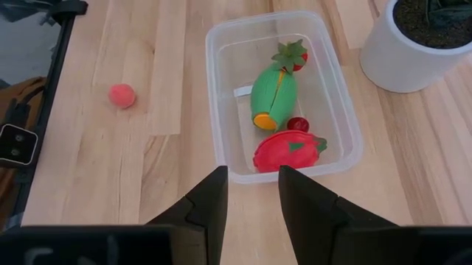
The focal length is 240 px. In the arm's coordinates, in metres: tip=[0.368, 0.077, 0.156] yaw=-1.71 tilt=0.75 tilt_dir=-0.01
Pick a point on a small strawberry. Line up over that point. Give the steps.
Small strawberry: at (290, 58)
Spot straight below the gripper: (262, 207)
Error right in the image ~ 0.038 m
Error up in the image ~ 0.154 m
Image right, in the arm's axes = (cos(yaw), sin(yaw)) = (cos(-1.71), sin(-1.71)) = (-0.139, -0.990)
Image up, in the arm's axes = (-sin(yaw), cos(yaw)) = (0.990, -0.139)
Move = error right * image right + error up * image up = 0.038 * (-0.139, -0.990) + 0.154 * (0.990, -0.139) = (0.147, -0.059) m
Target = tip + move = (0.368, 0.077) + (0.147, -0.059) = (0.515, 0.018) m
Distance to move = sqrt(0.147**2 + (-0.059)**2) = 0.158 m
Lined up before the move (within 0.02 m)? 0.158 >= 0.02, so no
